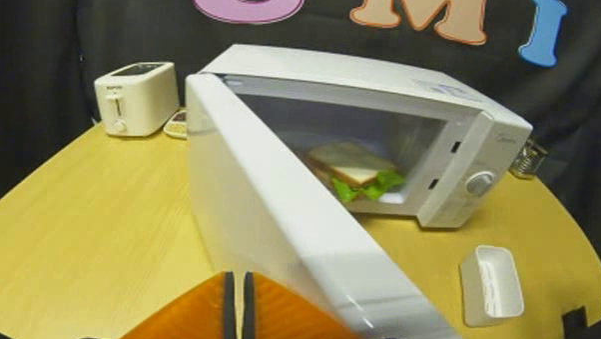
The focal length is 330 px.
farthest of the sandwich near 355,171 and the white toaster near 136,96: the white toaster
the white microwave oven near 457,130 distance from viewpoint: 364 millimetres
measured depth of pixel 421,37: 652 millimetres
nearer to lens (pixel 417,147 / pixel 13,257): pixel 13,257
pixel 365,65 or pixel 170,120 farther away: pixel 170,120
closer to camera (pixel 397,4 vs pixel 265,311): pixel 265,311
